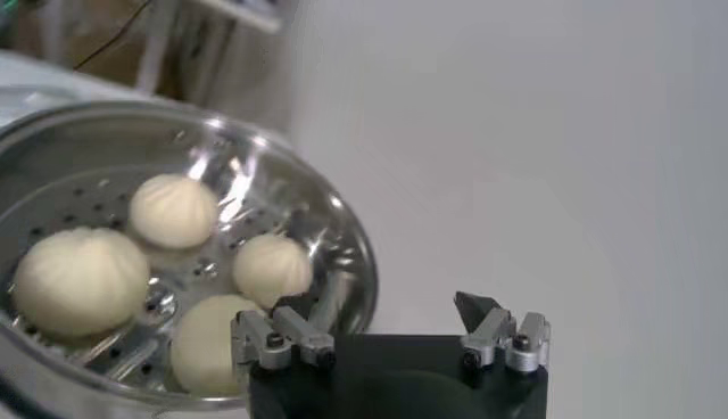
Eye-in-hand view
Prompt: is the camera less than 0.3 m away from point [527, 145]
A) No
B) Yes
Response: A)

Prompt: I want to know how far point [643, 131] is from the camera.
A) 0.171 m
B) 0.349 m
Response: B)

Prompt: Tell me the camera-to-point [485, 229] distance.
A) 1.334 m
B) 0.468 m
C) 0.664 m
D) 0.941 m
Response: B)

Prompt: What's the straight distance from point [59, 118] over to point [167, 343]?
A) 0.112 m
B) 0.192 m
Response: B)

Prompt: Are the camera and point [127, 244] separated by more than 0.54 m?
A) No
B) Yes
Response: A)

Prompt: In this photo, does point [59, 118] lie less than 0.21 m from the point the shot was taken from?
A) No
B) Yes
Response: A)

